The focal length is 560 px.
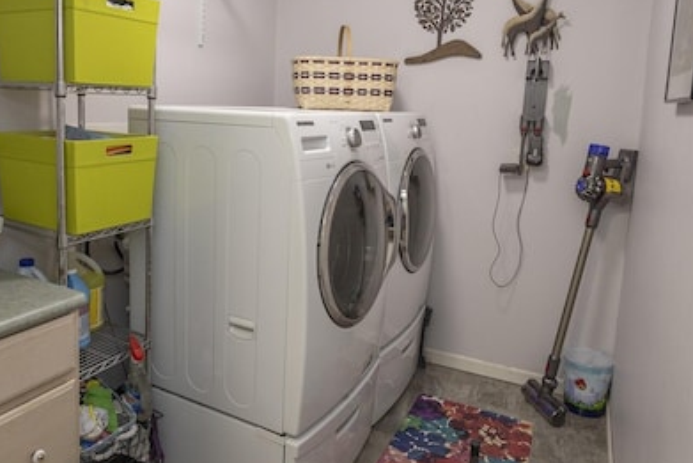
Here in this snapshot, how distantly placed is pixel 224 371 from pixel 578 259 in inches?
67.2

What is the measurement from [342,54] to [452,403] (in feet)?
5.76

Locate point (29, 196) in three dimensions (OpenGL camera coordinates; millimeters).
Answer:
(-951, 106, -1598)

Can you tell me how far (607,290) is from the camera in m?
2.83

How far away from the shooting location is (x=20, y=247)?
1810 millimetres

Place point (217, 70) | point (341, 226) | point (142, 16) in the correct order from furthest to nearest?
point (217, 70), point (341, 226), point (142, 16)

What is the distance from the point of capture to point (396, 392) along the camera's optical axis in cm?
273

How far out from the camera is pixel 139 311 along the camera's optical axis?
2040 millimetres

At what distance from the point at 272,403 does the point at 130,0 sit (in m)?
1.31

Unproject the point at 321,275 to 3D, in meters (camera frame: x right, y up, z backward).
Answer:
(-0.08, -0.13, -1.76)

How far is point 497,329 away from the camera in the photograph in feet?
10.1

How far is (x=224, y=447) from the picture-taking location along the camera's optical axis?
194 cm

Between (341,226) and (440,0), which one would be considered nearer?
(341,226)

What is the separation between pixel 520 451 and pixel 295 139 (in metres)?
1.72

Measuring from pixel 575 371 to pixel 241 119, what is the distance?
79.2 inches

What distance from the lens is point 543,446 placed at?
8.49ft

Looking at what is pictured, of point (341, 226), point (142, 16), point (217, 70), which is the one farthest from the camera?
point (217, 70)

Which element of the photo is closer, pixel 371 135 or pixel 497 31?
pixel 371 135

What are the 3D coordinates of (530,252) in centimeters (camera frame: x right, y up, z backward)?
(91, -10, -294)

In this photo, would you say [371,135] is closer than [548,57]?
Yes

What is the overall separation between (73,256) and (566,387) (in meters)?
2.29

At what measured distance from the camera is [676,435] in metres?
1.28

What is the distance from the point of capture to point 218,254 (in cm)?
183
